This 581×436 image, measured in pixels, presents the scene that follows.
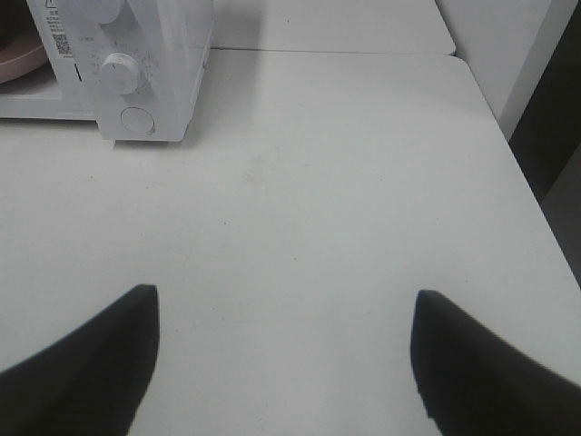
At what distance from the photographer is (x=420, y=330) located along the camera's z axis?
11.6 centimetres

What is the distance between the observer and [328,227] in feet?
1.506

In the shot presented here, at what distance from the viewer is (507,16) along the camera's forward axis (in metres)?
0.582

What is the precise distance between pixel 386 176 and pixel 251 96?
0.222 metres

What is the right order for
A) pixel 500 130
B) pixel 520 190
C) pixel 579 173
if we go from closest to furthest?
pixel 520 190, pixel 500 130, pixel 579 173

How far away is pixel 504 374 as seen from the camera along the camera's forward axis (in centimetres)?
8.1

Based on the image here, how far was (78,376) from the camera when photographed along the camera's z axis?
0.073m

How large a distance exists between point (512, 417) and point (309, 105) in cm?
55.2

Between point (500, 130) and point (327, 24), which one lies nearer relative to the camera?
point (500, 130)

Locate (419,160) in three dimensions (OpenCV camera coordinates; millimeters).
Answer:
(152, -48, 534)

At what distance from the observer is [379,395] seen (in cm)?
34.5

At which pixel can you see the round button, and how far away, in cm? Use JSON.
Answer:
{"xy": [137, 121], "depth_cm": 50.6}

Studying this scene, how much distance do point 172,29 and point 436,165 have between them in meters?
0.325

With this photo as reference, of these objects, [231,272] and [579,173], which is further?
[579,173]

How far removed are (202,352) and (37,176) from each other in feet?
0.943

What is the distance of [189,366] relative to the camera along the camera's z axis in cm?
35.8

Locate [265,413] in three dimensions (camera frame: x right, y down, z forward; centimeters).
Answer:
(-1.9, 15.5, 33.4)

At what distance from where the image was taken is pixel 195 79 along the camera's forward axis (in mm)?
580
